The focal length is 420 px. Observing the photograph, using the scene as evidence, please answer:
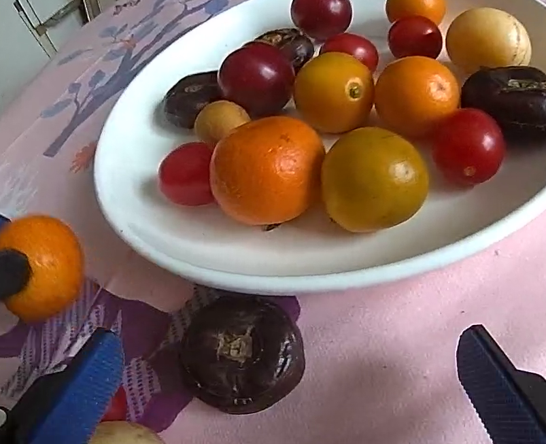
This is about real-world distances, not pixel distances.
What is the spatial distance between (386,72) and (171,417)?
163mm

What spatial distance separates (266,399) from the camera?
0.404 ft

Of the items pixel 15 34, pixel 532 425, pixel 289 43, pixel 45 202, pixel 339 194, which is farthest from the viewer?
pixel 15 34

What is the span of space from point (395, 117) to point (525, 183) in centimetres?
6.0

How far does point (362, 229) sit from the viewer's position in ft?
0.475

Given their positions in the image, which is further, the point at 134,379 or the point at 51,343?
the point at 51,343

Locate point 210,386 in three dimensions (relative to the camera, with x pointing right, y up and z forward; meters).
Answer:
(-0.020, -0.052, 0.125)

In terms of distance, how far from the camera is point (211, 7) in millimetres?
401

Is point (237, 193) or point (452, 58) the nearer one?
point (237, 193)

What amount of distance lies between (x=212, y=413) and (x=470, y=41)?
0.191 meters

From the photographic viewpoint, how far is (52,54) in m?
1.270

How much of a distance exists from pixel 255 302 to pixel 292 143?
57 mm

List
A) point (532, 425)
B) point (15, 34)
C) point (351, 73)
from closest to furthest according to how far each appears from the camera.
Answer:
point (532, 425) → point (351, 73) → point (15, 34)

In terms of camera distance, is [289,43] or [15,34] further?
[15,34]

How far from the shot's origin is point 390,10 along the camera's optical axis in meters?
0.216

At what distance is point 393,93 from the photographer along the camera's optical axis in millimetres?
160

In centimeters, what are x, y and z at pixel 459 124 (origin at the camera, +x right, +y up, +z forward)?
(6.8, 3.6, 13.9)

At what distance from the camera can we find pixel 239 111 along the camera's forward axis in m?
0.196

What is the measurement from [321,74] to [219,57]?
0.126m

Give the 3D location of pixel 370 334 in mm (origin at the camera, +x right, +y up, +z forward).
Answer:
(33, -39, 139)

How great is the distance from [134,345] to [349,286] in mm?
106

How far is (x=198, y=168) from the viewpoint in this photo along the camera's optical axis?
0.177 metres

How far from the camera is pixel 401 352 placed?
0.132m
